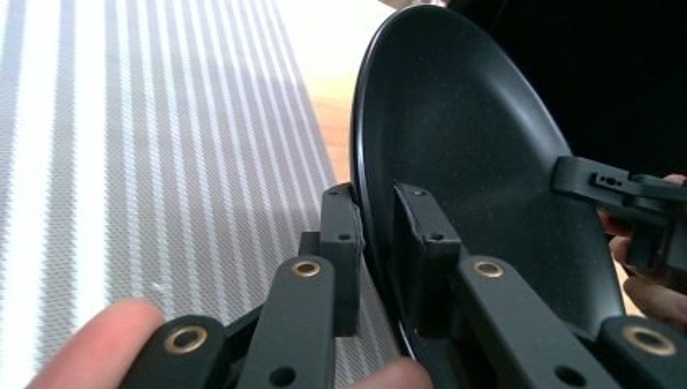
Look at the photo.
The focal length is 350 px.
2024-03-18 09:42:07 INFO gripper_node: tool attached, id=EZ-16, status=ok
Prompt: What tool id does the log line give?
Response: EZ-16

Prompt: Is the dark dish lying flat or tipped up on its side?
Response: Tipped up on its side

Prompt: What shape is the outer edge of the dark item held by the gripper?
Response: Its outer edge is smoothly curved and rounded.

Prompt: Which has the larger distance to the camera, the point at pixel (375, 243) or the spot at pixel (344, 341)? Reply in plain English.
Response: The spot at pixel (344, 341), I'd say.

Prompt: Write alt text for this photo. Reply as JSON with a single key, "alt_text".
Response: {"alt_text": "Black gripper jaws holding the rim of a dark, shallow dish beside a grey and white striped mat"}

